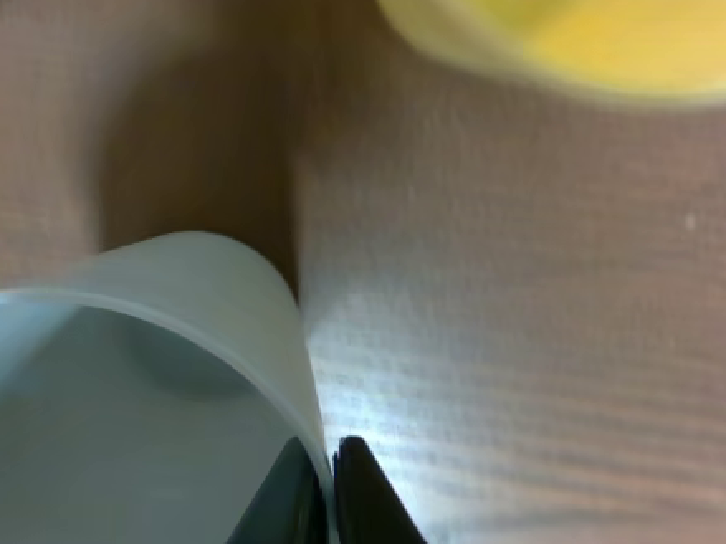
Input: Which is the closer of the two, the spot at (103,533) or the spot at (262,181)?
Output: The spot at (103,533)
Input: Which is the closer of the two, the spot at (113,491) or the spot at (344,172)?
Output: The spot at (113,491)
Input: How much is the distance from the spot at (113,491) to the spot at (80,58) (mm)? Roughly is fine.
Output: About 110mm
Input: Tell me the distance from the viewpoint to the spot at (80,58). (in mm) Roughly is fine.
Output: About 133mm
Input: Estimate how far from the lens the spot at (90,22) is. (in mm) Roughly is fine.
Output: About 131mm
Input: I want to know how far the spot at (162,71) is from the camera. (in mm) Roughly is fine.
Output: About 136mm
